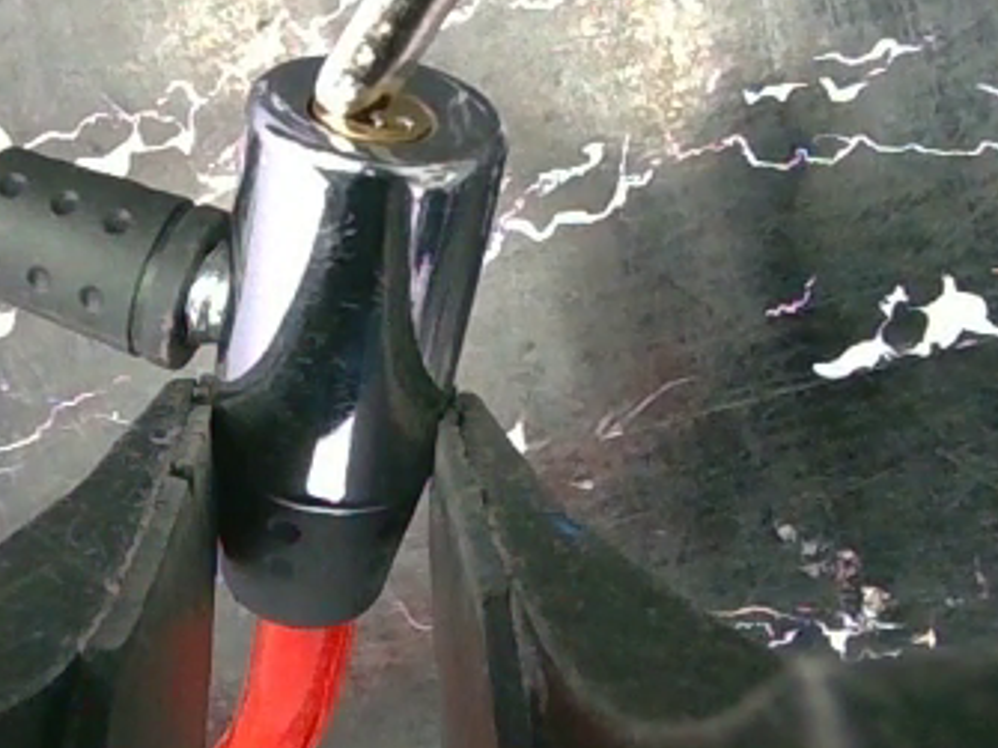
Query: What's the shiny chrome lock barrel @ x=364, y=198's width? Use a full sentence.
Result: The real width of the shiny chrome lock barrel @ x=364, y=198 is roughly 2.2 cm.
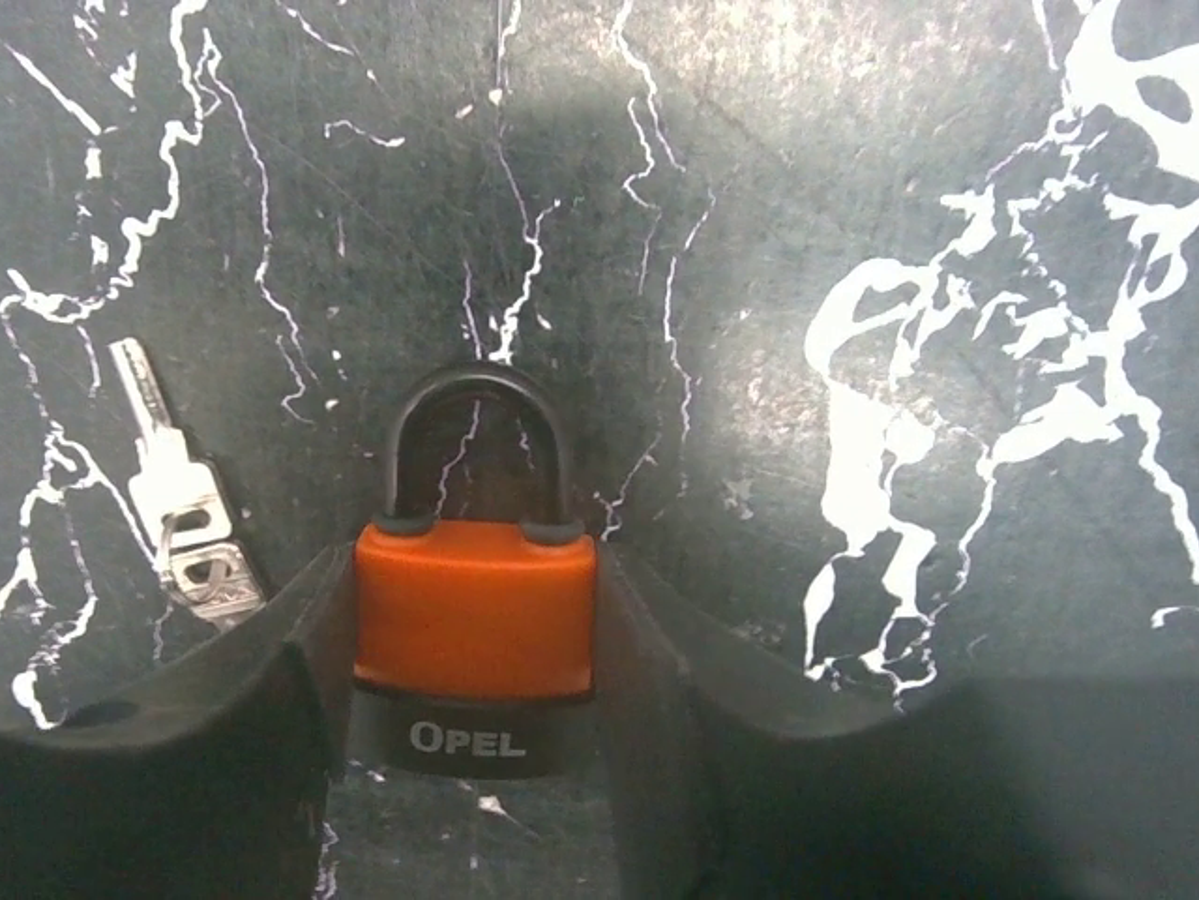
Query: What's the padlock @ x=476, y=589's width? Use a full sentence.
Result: The real width of the padlock @ x=476, y=589 is roughly 3.9 cm.
